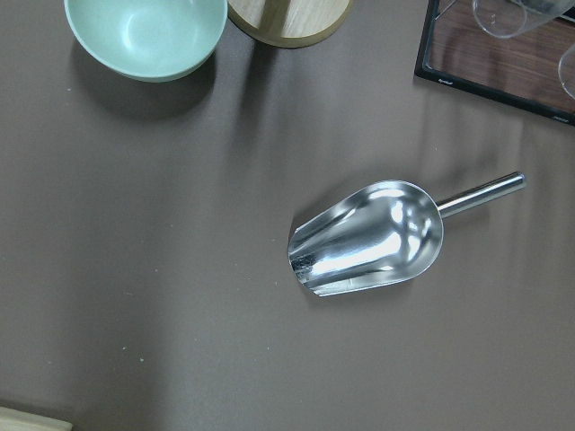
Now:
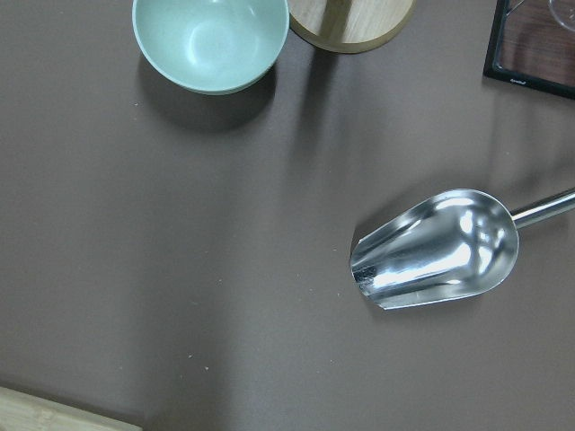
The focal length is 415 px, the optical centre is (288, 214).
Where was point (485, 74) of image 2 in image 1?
[416, 74]
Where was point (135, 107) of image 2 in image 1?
[67, 92]
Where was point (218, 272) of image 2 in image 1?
[155, 262]
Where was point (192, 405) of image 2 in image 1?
[126, 398]
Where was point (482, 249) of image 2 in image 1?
[411, 237]
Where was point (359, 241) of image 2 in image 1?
[296, 229]
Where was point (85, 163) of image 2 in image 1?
[12, 149]
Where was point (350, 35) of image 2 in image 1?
[289, 30]
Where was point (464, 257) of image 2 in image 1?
[394, 245]
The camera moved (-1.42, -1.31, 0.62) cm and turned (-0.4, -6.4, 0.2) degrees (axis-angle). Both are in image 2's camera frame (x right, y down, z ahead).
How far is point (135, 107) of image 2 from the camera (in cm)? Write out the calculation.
Match in image 1: (67, 92)
Lens distortion: small
With the camera's turn undone = (67, 92) rotated by (0.4, 6.4, -0.2) degrees = (123, 96)
Shift in x = 123 − 135 = -12 px
Pixels from centre = 123 − 288 = -165 px
Depth = (focal length × move right − pixels from centre × move ahead) / shift = (415 × (-1.42) − (-165) × 0.62) / (-12) = (-589.3 − (-102.3)) / (-12) = -487 / (-12) = 40.6 cm
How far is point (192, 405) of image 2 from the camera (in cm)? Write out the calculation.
Match in image 1: (126, 398)
Lens distortion: small
With the camera's turn undone = (126, 398) rotated by (0.4, 6.4, -0.2) degrees = (178, 388)
Shift in y = 388 − 405 = -17 px
Pixels from centre = 388 − 214 = 174 px
Depth = (focal length × move down − pixels from centre × move ahead) / shift = (415 × (-1.31) − 174 × 0.62) / (-17) = (-543.65 − 107.88) / (-17) = -651.53 / (-17) = 38.3 cm
